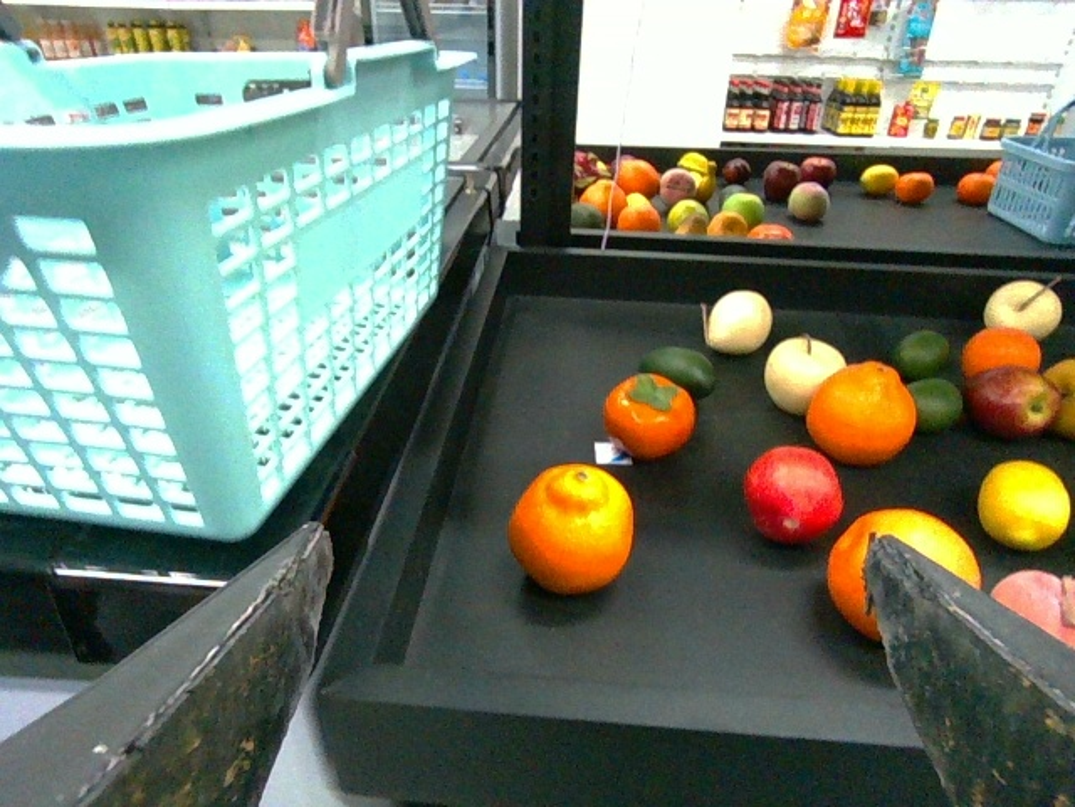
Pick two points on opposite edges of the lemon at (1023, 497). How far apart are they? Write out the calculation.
Real size: about 7.9 cm
Edges: (1023, 461), (1023, 550)
Apparent size = 550 - 461 = 89 px
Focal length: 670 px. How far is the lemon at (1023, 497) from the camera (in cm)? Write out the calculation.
Depth = focal length * real size / apparent size = 670 * 7.9 / 89 = 59.5 cm
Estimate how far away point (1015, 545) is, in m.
0.564
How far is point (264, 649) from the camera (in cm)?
8.1
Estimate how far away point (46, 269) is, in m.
0.224
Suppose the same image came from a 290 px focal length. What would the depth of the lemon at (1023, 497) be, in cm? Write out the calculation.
Depth = focal length * real size / apparent size = 290 * 7.9 / 89 = 25.7 cm
